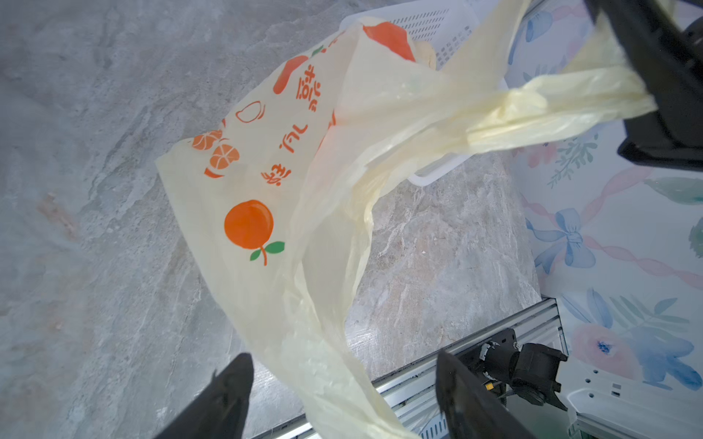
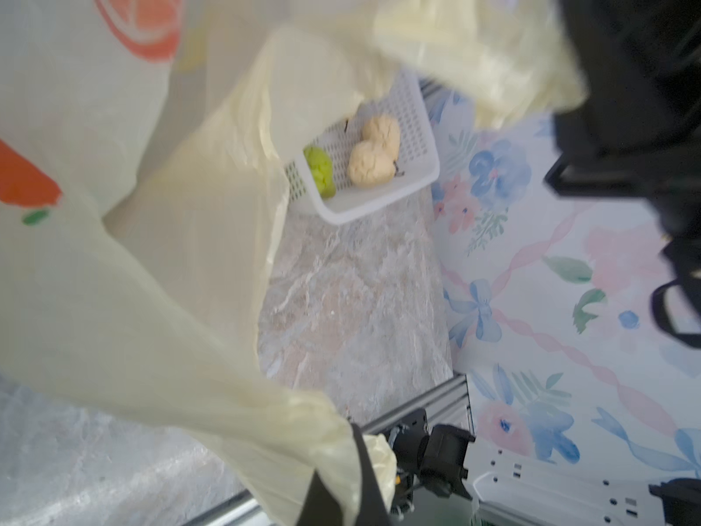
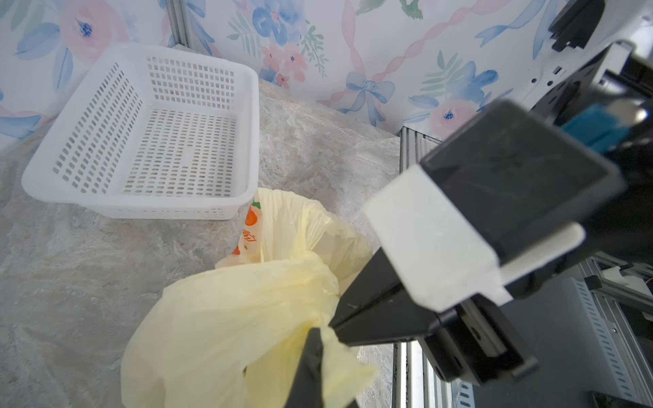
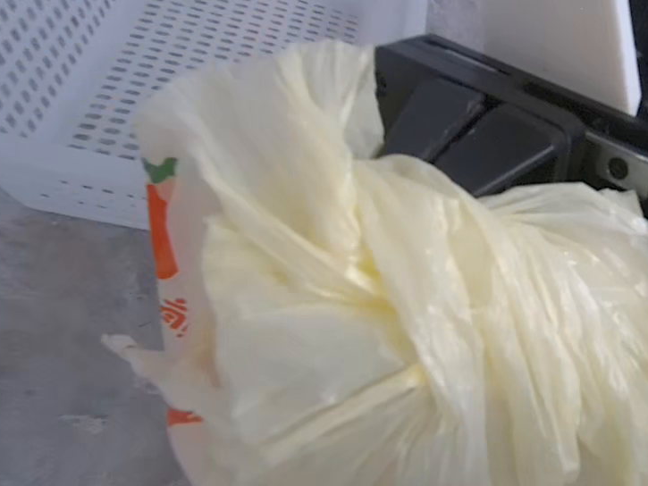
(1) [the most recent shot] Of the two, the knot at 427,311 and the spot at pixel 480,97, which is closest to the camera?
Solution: The knot at 427,311
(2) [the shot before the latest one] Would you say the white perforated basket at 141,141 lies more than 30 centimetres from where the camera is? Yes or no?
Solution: Yes
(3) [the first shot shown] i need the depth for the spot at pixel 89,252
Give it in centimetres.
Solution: 28.9 centimetres
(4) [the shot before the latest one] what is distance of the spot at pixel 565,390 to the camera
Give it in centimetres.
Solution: 41.3 centimetres
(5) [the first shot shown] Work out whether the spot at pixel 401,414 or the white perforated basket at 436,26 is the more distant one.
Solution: The white perforated basket at 436,26
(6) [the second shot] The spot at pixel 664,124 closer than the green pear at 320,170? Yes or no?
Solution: Yes
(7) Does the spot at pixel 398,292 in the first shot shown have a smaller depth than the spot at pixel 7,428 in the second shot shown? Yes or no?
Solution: No
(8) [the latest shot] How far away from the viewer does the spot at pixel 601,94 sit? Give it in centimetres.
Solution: 14.7 centimetres
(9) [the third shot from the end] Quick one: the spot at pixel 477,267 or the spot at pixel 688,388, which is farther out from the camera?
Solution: The spot at pixel 477,267
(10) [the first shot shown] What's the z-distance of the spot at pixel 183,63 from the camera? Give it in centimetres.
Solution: 35.7 centimetres
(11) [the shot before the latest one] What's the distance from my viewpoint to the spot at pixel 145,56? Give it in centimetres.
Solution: 44.5 centimetres
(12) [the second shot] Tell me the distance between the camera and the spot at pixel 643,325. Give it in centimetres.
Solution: 53.5 centimetres
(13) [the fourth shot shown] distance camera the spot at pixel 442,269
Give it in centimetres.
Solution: 10.3 centimetres
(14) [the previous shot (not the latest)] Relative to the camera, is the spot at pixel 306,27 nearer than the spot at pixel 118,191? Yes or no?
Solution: No
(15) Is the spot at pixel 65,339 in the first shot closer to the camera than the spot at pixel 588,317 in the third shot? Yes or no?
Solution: Yes
